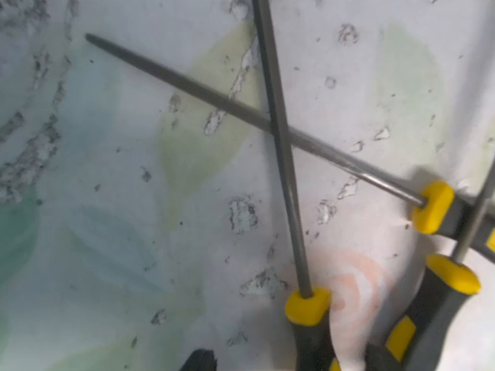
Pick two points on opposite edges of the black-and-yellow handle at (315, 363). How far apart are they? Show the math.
Real span ≈ 1.4 cm
Edges: (296, 366), (337, 361)
Apparent span = √((337 − 296)² + (366 − 361)²) = 41 px
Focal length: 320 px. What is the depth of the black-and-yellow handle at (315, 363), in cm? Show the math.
Depth = focal length × real span / apparent span = 320 × 1.4 / 41 = 10.9 cm
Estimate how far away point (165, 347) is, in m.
0.107
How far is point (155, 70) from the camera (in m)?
0.094
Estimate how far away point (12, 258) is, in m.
0.097
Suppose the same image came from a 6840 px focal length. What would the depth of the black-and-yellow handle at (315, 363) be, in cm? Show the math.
Depth = focal length × real span / apparent span = 6840 × 1.4 / 41 = 233.6 cm
